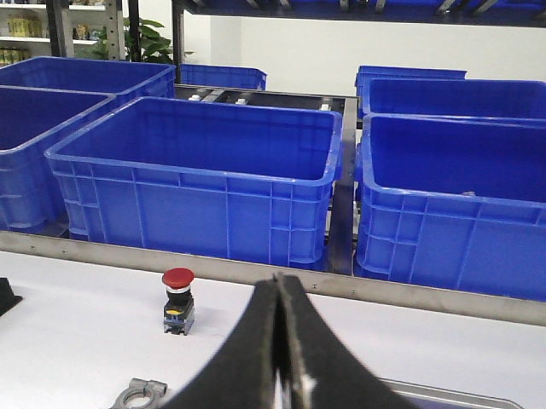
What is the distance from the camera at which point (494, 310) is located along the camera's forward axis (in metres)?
0.578

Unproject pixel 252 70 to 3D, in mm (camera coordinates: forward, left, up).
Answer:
(2160, 90, 639)

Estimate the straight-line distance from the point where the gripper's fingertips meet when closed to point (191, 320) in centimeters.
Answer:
45.3

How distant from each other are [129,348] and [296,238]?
0.843 ft

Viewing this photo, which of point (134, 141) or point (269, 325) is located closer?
point (269, 325)

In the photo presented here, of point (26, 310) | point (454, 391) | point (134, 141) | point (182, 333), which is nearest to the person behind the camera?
point (454, 391)

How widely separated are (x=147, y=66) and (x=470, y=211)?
3.095ft

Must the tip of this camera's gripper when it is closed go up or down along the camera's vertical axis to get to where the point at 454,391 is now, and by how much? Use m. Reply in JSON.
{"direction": "down", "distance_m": 0.174}

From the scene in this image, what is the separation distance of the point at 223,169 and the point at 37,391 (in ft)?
1.805

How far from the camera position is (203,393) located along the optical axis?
65mm

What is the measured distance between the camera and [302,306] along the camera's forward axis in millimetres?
95

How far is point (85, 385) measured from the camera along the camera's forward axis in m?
0.445

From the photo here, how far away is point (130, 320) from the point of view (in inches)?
21.57

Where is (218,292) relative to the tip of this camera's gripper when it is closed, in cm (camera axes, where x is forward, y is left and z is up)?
(49.7, 7.8, -11.1)

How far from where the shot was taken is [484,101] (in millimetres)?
1025

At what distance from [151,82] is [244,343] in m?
1.024

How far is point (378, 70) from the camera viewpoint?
5.615 ft

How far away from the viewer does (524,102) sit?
1008mm

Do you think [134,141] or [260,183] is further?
[134,141]

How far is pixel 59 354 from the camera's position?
487mm

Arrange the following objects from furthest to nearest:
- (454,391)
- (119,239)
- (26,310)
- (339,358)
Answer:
(119,239), (26,310), (454,391), (339,358)

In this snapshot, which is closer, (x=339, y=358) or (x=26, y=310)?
(x=339, y=358)

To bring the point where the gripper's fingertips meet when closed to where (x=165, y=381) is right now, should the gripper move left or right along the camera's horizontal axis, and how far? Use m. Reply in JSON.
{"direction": "left", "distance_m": 0.116}

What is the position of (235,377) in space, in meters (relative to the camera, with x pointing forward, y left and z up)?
(0.070, 0.006, -0.030)

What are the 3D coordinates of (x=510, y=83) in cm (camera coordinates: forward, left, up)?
(100.3, -56.8, 26.4)

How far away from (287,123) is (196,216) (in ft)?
1.025

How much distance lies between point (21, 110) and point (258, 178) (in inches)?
26.39
